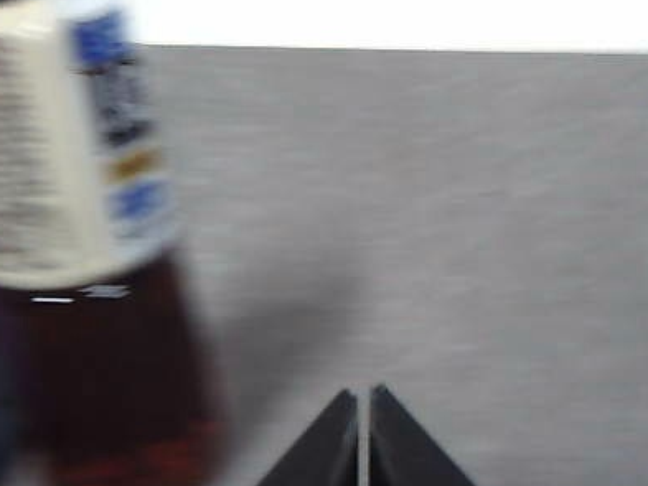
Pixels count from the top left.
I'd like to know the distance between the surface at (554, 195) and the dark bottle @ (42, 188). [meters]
Roughly 0.328 meters in a straight line.
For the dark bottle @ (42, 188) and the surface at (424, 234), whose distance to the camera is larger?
The surface at (424, 234) is deeper.
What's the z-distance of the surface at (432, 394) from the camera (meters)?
Looks like 0.301 meters.
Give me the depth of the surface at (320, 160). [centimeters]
It's roughly 48.9 centimeters from the lens.
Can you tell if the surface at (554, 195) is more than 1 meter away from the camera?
nope
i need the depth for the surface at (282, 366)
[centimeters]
Maybe 31.9 centimeters.
